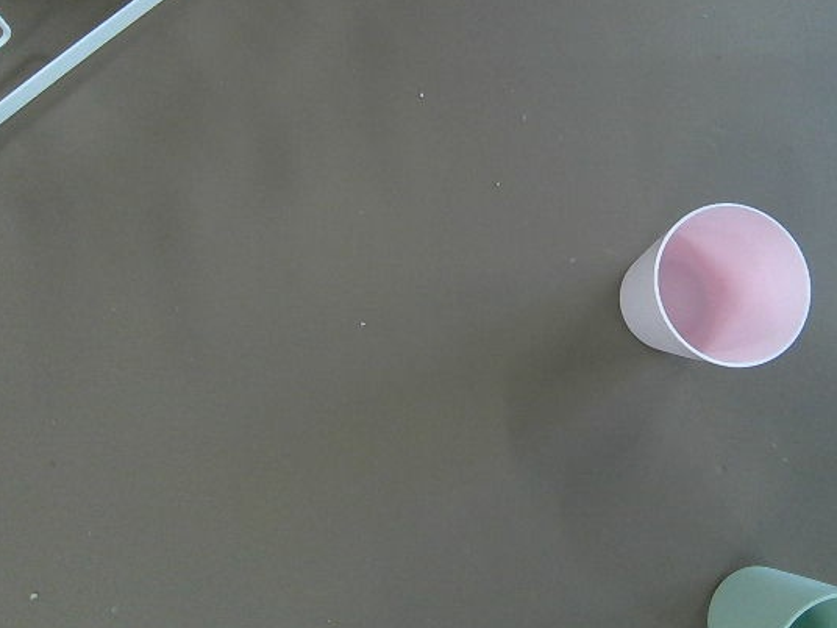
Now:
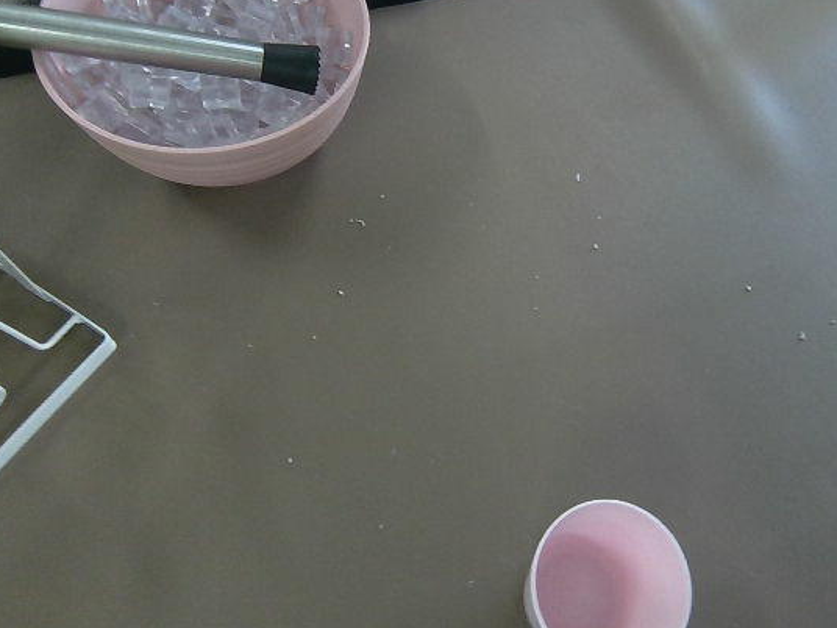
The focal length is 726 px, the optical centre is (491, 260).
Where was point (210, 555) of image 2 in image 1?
[328, 159]
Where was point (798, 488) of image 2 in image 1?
out of view
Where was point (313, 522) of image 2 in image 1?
[432, 159]
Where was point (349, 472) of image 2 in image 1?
[476, 123]
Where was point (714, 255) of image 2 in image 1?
out of view
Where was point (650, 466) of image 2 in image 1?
[773, 207]
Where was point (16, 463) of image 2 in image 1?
[151, 16]
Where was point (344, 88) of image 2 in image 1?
out of view
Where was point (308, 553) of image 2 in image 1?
[422, 186]
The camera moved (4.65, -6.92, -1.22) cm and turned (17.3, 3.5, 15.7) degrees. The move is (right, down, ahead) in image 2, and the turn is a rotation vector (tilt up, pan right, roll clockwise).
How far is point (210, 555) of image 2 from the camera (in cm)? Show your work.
Match in image 1: (328, 159)
Lens distortion: small
Corrected for the turn = (328, 159) rotated by (-17.3, -3.5, -15.7) degrees = (287, 433)
Shift in y = 433 - 555 = -122 px
Pixels from centre = 433 - 260 = 173 px
Depth = (focal length · move down - pixels from centre · move ahead) / shift = (726 · (-6.92) - 173 · (-1.22)) / (-122) = (-5023.92 - (-211.06)) / (-122) = -4812.86 / (-122) = 39.4 cm
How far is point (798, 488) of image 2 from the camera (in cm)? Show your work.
Match in image 1: out of view, so can't triangulate
Depth ≈ 45.7 cm
